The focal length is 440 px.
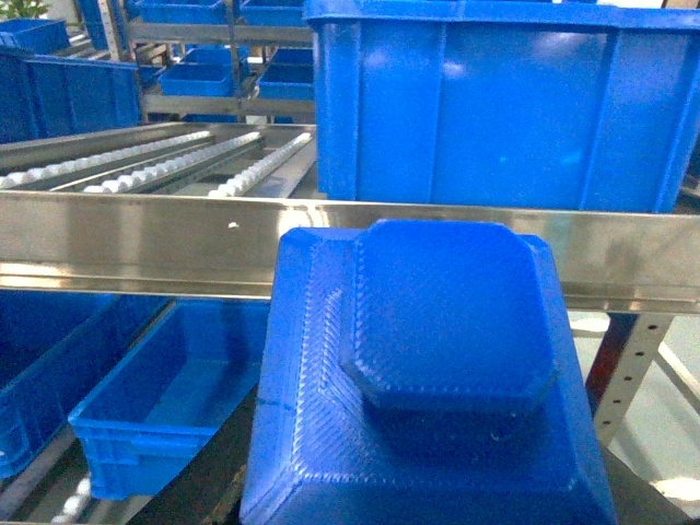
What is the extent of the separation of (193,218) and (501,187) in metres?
0.27

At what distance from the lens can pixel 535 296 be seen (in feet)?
0.21

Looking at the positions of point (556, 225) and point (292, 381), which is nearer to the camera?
point (292, 381)

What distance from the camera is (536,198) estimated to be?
15.48 inches

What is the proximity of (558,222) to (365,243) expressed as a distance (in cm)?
36.1

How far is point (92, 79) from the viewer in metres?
1.01

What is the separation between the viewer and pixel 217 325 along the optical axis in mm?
1037

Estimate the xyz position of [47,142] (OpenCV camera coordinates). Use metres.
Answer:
(-0.547, -0.231, 0.769)

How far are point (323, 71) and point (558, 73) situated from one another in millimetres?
187

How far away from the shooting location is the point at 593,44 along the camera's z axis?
339mm

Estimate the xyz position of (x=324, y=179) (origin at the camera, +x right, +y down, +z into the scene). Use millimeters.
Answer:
(-33, -85, 399)

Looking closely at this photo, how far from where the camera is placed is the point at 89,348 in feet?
3.08

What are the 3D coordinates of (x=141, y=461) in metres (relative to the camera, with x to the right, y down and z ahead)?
(-0.347, 0.297, 0.698)

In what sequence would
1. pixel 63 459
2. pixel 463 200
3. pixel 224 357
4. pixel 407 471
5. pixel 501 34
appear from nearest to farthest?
1. pixel 407 471
2. pixel 501 34
3. pixel 463 200
4. pixel 63 459
5. pixel 224 357

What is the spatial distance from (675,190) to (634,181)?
39 millimetres

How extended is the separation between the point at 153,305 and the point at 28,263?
0.88 meters

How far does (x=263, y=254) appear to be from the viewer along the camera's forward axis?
1.307 feet

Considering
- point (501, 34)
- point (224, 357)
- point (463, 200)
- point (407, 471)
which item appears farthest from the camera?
point (224, 357)

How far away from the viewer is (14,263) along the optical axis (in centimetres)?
42.5

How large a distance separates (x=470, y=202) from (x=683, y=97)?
185 mm

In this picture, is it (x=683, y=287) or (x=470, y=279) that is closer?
(x=470, y=279)

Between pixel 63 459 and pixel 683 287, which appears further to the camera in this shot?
pixel 63 459

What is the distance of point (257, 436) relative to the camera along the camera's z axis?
61 mm
